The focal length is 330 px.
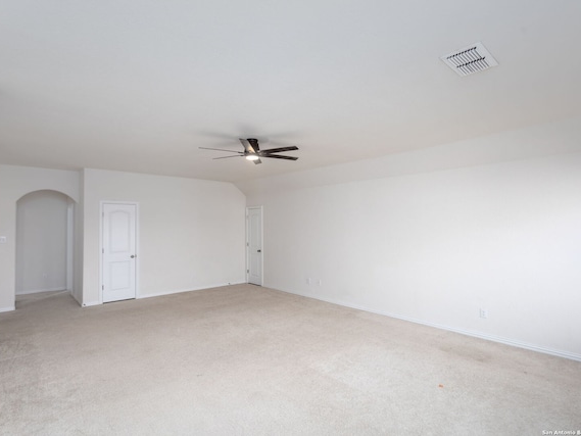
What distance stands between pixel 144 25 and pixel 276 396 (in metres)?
2.97

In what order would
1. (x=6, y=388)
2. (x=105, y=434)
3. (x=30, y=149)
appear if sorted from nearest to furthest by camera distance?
(x=105, y=434), (x=6, y=388), (x=30, y=149)

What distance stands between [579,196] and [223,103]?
4026 millimetres

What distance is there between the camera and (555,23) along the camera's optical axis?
1805mm

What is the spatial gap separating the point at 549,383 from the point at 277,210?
5747mm

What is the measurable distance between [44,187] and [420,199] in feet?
22.9

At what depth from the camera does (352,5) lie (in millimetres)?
1699

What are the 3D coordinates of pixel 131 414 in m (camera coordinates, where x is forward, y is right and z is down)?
(2.74, -1.30, 1.60)

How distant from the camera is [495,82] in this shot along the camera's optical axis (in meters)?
2.55

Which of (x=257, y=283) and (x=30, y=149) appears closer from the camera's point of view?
(x=30, y=149)

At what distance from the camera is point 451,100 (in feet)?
9.61

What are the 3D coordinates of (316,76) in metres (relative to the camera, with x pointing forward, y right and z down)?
(2.50, 0.20, -1.08)

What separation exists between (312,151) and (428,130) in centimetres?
169

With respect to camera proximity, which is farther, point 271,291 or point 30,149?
point 271,291

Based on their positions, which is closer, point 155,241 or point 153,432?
point 153,432

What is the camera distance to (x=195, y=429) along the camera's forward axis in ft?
8.28

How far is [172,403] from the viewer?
2889 mm

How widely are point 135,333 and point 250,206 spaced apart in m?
4.39

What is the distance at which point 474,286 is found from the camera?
449cm

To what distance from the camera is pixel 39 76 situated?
2556mm

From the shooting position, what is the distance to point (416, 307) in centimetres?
515

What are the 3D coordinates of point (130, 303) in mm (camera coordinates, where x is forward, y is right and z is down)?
(6568, -3127, 1679)

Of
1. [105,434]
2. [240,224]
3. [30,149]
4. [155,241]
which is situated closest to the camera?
[105,434]
